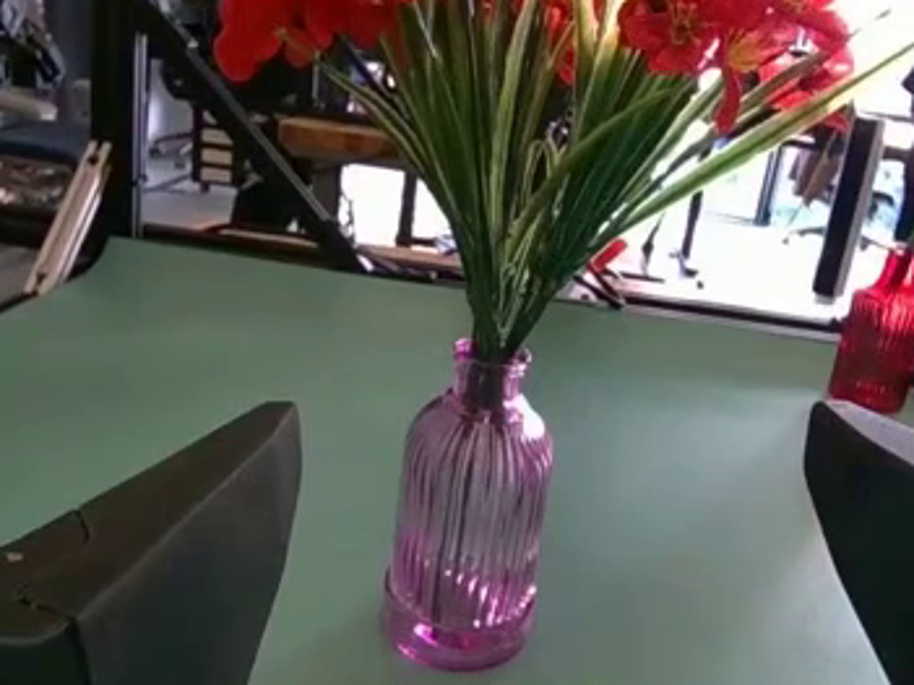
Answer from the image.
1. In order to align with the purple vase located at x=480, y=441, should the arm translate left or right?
left
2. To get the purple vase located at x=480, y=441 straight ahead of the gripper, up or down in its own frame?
down
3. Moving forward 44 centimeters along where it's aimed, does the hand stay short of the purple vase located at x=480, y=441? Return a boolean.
false
